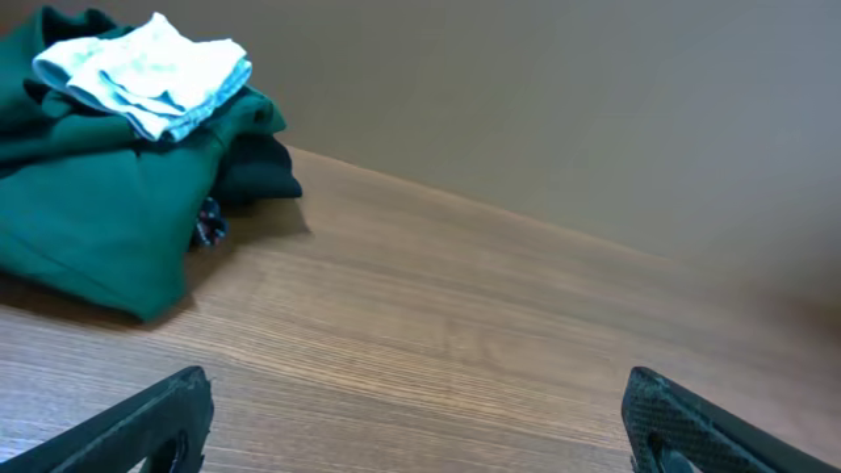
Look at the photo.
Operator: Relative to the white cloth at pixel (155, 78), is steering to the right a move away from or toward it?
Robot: away from
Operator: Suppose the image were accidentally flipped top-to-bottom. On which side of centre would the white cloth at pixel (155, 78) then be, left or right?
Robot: left
